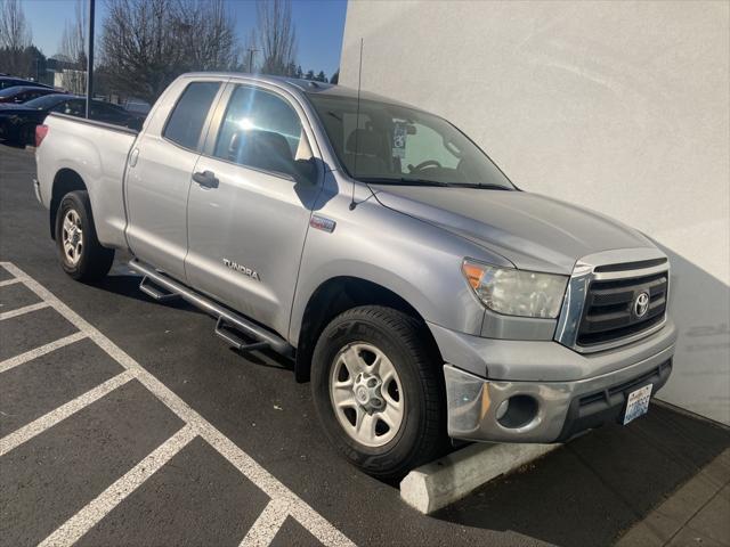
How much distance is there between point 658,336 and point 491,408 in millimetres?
1191

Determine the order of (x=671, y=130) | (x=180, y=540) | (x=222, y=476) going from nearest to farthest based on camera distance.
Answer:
(x=180, y=540) < (x=222, y=476) < (x=671, y=130)

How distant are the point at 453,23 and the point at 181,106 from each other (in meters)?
3.31

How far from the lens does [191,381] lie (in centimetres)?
386

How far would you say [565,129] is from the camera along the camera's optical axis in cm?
524

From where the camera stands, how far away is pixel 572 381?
2.54 m

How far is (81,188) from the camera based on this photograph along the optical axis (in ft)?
17.7

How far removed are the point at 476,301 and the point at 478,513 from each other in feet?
3.69

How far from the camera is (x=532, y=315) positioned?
2.54m

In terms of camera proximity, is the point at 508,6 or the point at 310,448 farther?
the point at 508,6

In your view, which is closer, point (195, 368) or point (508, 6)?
point (195, 368)

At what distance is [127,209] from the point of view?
4.54 metres

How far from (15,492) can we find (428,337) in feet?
6.33

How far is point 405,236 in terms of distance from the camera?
108 inches

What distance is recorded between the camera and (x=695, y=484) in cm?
353

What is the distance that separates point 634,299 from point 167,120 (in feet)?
11.1

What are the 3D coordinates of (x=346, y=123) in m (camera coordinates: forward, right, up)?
(3.61, -0.11, 0.90)

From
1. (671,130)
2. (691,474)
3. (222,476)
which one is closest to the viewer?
(222,476)

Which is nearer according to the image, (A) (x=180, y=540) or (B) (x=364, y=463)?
(A) (x=180, y=540)

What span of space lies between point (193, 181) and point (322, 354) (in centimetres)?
157

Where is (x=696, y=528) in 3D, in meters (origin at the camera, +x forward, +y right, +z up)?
(3.09, 1.70, -1.31)

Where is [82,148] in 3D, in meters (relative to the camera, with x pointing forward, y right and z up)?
(5.00, -2.35, 1.04)

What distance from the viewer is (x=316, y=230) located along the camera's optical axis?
3.11 meters
